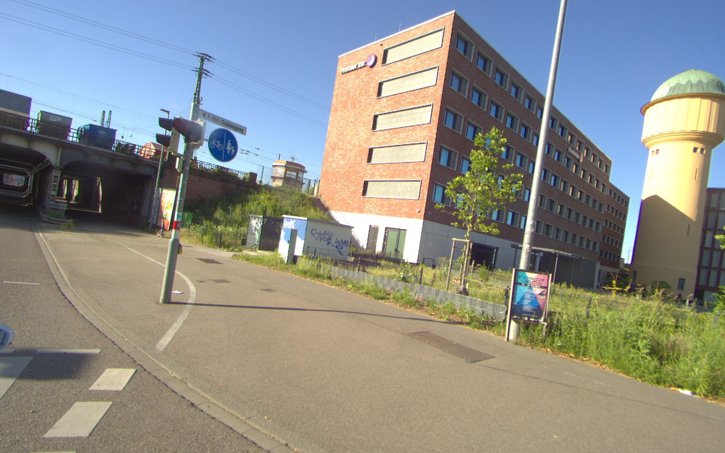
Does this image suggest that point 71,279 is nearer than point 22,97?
Yes

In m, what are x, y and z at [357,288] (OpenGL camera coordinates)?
(-0.20, -1.37, -10.28)

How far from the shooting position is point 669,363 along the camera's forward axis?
5964 millimetres

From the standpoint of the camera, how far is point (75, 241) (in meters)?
15.1

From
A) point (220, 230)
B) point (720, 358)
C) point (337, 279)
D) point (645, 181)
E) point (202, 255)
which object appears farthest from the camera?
point (645, 181)

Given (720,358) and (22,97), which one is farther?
(22,97)

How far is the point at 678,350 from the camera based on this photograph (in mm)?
6099

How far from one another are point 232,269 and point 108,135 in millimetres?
25660

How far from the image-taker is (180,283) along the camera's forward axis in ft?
27.6

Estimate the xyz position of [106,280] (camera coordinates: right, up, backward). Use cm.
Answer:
(-550, -90, -796)

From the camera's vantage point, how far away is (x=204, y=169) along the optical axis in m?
33.2

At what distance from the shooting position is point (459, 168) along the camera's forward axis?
105ft

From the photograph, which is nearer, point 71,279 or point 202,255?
point 71,279

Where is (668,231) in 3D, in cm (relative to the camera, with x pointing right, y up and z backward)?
(4985, 82, -6102)

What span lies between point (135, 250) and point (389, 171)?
22197mm

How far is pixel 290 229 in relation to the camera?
708 inches

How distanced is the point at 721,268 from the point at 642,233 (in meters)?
17.3

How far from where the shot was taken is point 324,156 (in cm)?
4002

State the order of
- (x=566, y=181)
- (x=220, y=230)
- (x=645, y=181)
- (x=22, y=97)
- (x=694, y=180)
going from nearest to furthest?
(x=220, y=230) → (x=22, y=97) → (x=566, y=181) → (x=694, y=180) → (x=645, y=181)

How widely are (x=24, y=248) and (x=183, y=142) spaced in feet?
30.9

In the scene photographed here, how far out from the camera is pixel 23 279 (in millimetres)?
7052

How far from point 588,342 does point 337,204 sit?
106 ft

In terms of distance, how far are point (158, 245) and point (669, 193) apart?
74.7 metres
